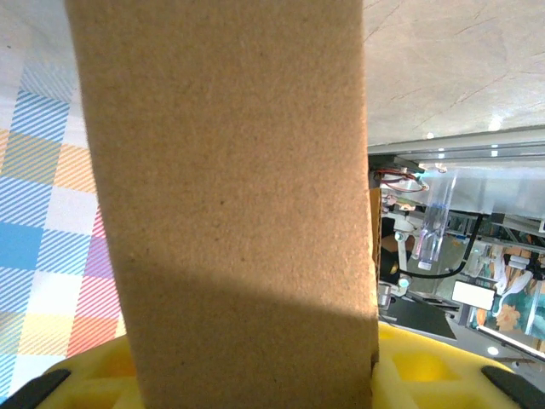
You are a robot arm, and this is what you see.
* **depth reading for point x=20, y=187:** 64.6 cm
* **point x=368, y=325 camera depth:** 6.2 cm
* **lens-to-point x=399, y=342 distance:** 7.2 cm
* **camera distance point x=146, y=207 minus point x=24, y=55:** -30.1 cm
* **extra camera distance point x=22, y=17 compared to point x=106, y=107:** 19.6 cm
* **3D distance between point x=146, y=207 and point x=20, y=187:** 75.0 cm
